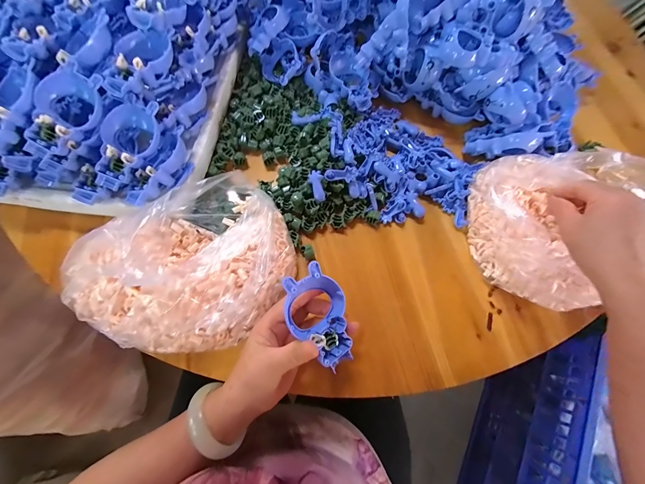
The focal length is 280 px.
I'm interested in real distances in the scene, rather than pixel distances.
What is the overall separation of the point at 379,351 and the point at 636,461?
0.715ft

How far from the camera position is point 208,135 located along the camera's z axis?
1.231ft

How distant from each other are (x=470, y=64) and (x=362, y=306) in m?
0.345

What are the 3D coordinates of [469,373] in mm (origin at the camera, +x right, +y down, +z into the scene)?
(165, 146, 318)

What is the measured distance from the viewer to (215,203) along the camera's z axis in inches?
14.21

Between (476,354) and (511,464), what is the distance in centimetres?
72.1

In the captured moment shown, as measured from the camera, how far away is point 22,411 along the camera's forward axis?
0.660 m

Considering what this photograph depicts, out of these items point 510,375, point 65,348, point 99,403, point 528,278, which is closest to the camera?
point 528,278

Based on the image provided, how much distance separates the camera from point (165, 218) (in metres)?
0.325

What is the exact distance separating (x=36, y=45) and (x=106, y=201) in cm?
17.4

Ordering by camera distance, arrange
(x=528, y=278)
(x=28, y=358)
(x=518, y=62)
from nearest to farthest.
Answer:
(x=528, y=278) < (x=518, y=62) < (x=28, y=358)

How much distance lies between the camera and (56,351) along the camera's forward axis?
0.653 metres

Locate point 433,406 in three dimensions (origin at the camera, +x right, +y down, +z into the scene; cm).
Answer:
(38.7, 57.3, 99.3)

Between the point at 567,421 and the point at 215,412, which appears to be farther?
the point at 567,421

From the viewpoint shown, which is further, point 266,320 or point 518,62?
point 518,62

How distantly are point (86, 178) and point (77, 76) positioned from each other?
0.106 m

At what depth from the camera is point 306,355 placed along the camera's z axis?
251mm

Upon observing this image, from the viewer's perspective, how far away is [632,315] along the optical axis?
0.233 m

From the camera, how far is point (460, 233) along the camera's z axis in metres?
0.380

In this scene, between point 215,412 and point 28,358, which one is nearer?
point 215,412

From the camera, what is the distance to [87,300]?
29.7 centimetres

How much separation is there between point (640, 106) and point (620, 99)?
33 mm

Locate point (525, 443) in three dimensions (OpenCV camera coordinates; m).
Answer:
(0.523, 0.518, 0.731)
